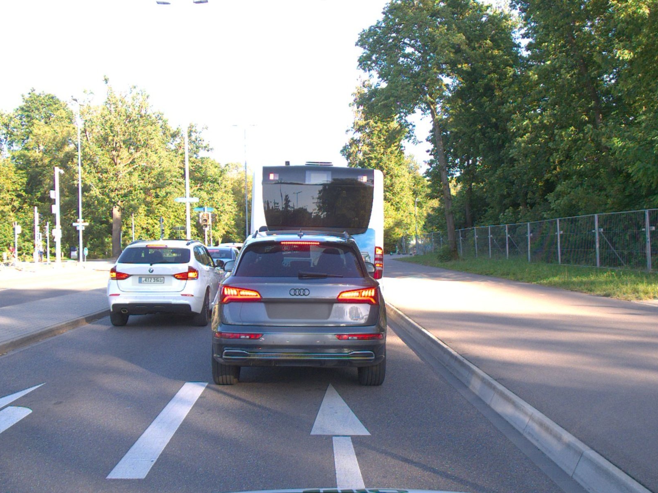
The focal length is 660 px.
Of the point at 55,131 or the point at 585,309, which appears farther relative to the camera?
the point at 55,131

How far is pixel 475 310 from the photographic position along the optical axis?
42.6 feet

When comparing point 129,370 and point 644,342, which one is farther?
point 644,342

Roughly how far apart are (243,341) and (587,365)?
3717mm

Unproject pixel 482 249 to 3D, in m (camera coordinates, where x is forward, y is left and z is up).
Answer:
(39.35, -9.08, -0.15)

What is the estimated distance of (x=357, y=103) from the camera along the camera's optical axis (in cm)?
4297

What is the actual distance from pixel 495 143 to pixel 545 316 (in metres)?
28.7

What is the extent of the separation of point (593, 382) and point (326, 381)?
2704 mm

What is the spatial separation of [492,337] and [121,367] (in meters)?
5.11

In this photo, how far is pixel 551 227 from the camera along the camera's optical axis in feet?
96.6

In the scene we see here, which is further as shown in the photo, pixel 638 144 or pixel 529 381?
pixel 638 144

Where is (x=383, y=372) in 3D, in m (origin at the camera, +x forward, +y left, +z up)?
(7.01, -0.57, -1.27)

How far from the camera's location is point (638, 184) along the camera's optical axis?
24.0m

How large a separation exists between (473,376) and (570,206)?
23.2 m

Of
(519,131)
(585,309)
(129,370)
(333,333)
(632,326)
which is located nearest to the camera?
(333,333)

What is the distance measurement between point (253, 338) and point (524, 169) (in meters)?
30.3

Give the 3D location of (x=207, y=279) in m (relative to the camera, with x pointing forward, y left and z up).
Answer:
(12.16, 2.23, -0.58)

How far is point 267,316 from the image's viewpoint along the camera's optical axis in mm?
6559

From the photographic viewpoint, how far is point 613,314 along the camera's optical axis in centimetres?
1170

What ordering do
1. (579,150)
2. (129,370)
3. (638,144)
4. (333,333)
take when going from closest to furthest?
(333,333)
(129,370)
(638,144)
(579,150)

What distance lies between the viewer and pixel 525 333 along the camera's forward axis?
9.76 meters

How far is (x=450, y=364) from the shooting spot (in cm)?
845

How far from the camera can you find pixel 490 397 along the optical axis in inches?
262
